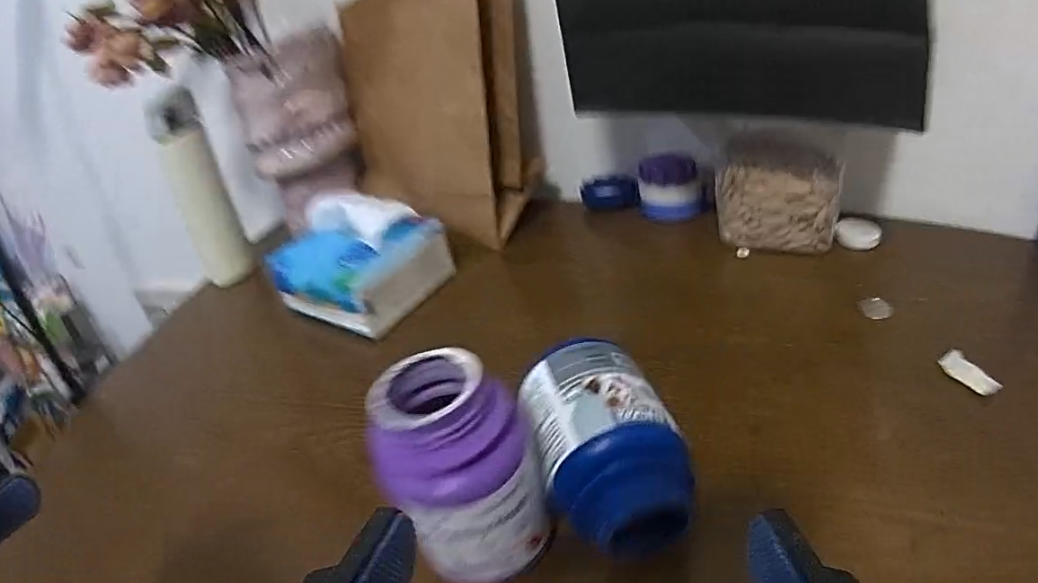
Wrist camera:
Operator: To crop away whatever lies beyond the purple jar near (452, 454), on the side opposite the blue jar near (612, 446), which edge of the image would you trim, right or left?
Robot: left
Operator: To back away from the tissue box near (337, 280), should the gripper move toward the left or right side of the image?
Robot: right
Operator: Which way should the wrist shift in the image, right or left, to go from hovering above the blue jar near (612, 446) to hovering above the purple jar near (452, 454)?
Robot: left
